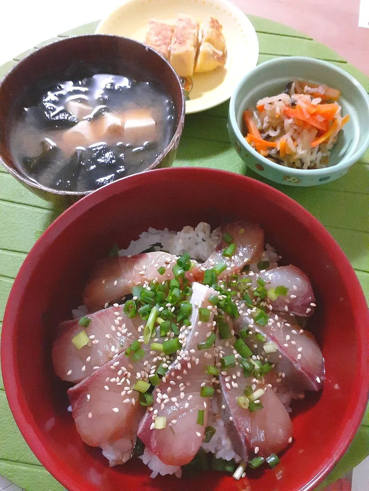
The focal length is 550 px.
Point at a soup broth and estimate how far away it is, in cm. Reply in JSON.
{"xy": [89, 128], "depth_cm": 32.5}
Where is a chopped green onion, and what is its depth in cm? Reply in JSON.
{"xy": [150, 325], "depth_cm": 25.6}
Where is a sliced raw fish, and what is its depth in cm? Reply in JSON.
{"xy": [182, 393], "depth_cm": 24.9}
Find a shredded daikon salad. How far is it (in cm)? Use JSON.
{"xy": [296, 125], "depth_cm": 34.0}
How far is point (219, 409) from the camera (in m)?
0.259
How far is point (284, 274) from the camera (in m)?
0.273
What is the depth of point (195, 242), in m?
0.294
